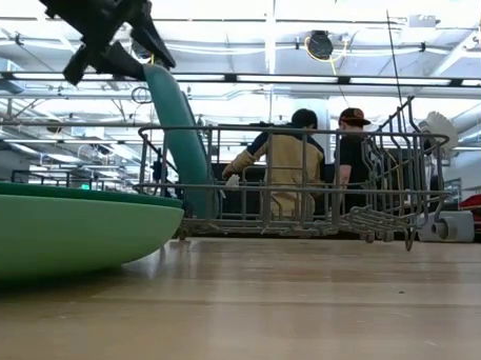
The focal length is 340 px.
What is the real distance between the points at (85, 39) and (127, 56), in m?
0.063
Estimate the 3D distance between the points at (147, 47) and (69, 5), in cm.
8.9
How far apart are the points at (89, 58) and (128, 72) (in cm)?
4.8
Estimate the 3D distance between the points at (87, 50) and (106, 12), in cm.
7.0
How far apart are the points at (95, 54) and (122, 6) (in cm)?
6.9
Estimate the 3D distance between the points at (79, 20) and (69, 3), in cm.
1.8
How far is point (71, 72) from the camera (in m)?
0.438
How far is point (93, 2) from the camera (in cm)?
38.5
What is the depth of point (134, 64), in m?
0.462
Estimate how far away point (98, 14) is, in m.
0.391
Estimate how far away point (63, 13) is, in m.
0.385
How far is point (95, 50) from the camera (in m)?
0.427
